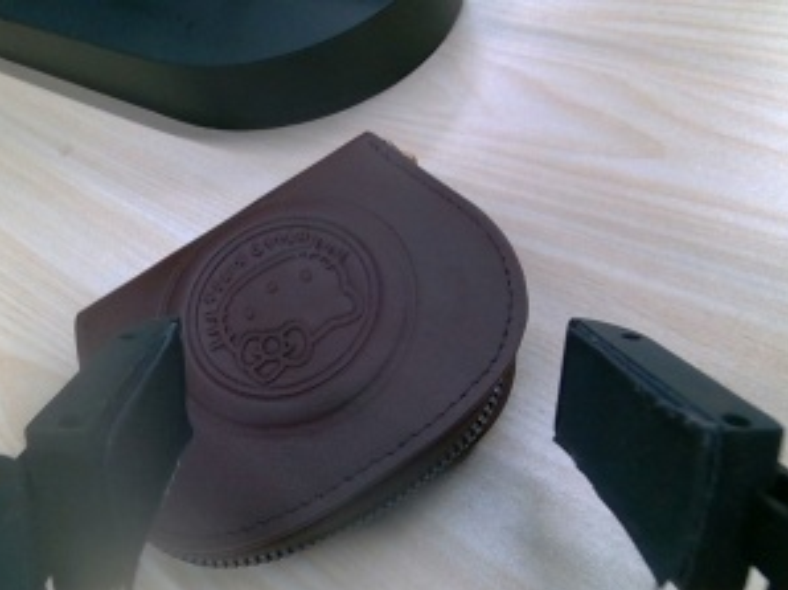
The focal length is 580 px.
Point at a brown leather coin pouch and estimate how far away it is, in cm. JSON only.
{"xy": [345, 297], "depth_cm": 13.6}
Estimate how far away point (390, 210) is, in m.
0.144
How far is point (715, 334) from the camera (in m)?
0.144
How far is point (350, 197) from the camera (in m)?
0.149
